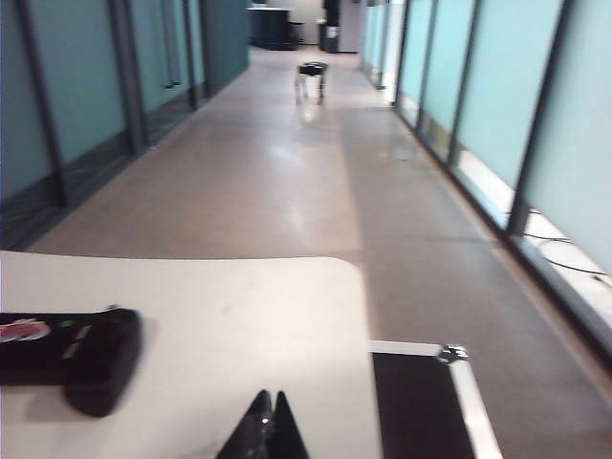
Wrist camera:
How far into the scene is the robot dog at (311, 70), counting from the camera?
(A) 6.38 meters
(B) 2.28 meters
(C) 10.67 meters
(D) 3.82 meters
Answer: (A) 6.38 meters
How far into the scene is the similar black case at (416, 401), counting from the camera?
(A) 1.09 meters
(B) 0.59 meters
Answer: (B) 0.59 meters
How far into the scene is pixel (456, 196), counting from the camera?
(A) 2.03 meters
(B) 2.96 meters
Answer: (B) 2.96 meters
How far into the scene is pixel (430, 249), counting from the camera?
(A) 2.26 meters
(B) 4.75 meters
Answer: (A) 2.26 meters
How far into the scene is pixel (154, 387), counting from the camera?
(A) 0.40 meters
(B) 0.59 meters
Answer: (A) 0.40 meters
